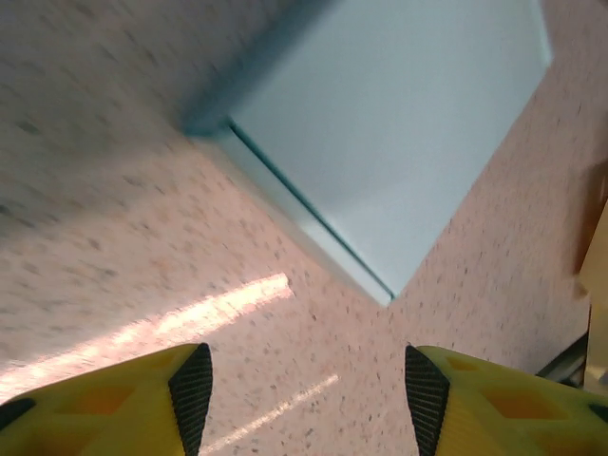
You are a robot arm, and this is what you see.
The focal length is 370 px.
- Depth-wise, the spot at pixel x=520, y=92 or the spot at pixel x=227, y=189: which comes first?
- The closer one is the spot at pixel x=227, y=189.
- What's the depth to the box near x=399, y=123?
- The camera is 14.1 cm from the box near x=399, y=123.
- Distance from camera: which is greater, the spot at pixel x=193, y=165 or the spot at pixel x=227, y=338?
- Probably the spot at pixel x=227, y=338.
